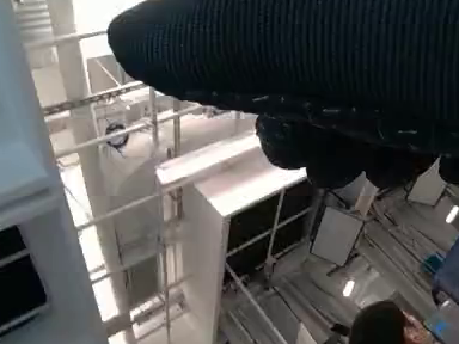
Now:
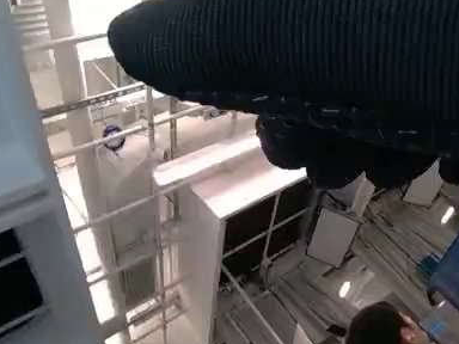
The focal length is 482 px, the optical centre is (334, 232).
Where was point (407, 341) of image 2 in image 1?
[410, 340]
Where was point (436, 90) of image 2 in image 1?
on the gripper
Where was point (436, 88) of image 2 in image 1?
on the gripper
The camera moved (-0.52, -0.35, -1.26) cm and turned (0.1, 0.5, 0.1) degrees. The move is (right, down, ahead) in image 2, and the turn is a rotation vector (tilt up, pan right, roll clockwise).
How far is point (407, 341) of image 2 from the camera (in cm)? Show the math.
In image 1: (410, 340)
Lens distortion: small
Corrected for the turn = (410, 340) rotated by (-0.1, -0.5, -0.1) degrees = (406, 341)
Disparity in x = 406 - 407 = -1 px, too small to triangulate
Estimated depth ~ 124.3 cm
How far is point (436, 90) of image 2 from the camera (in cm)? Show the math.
In image 1: it moves with the camera, so can't triangulate
Estimated depth ~ 6.3 cm
